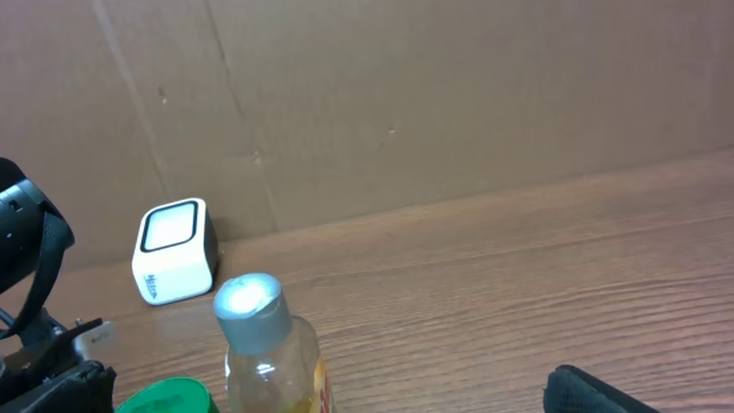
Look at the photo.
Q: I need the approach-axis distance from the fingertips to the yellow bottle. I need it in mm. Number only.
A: 75
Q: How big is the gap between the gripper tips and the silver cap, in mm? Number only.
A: 96
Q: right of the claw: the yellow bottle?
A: no
